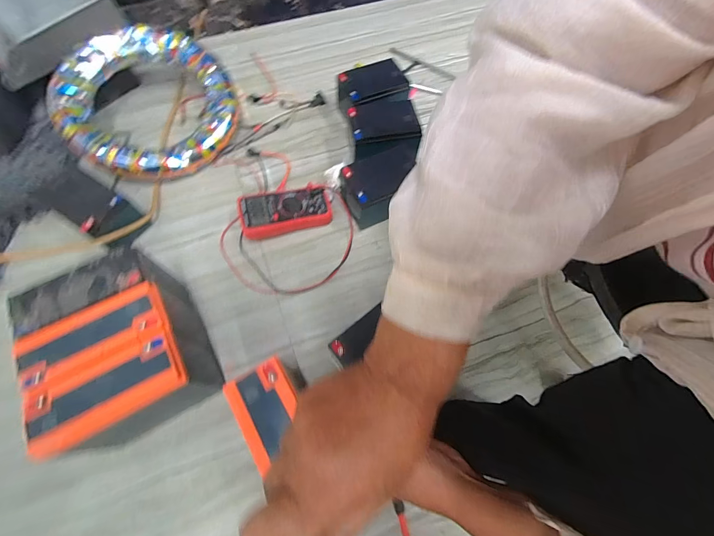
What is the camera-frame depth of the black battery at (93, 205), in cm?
68.2
